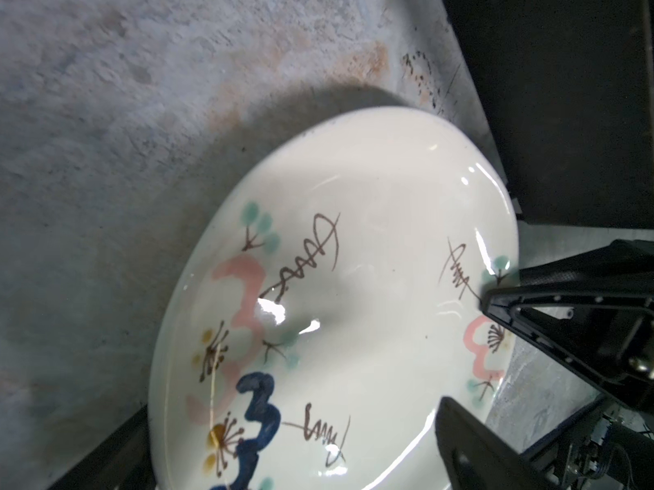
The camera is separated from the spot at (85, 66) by 7.3 centimeters.
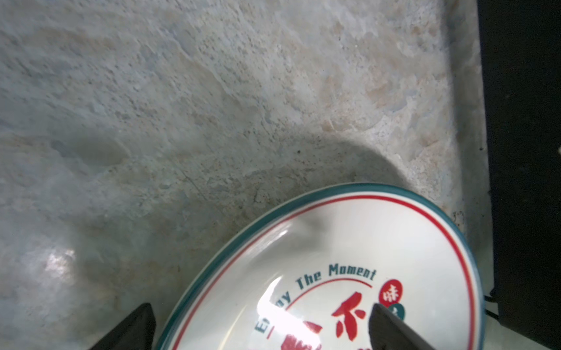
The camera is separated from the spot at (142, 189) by 8.9 centimeters.
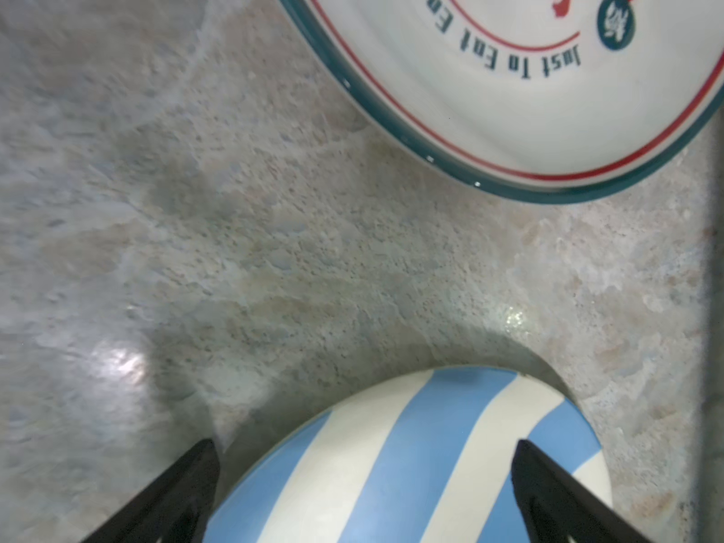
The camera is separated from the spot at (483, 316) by 12.2 centimeters.
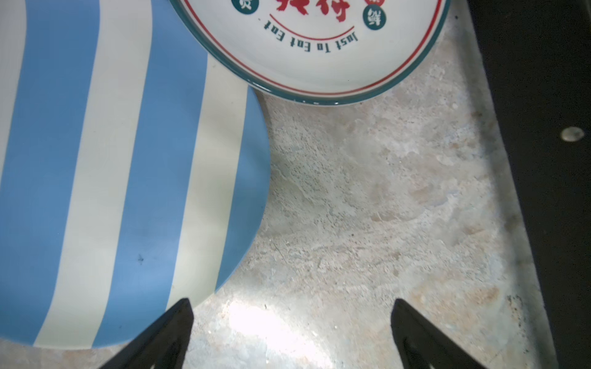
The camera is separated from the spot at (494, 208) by 18.3 centimeters.
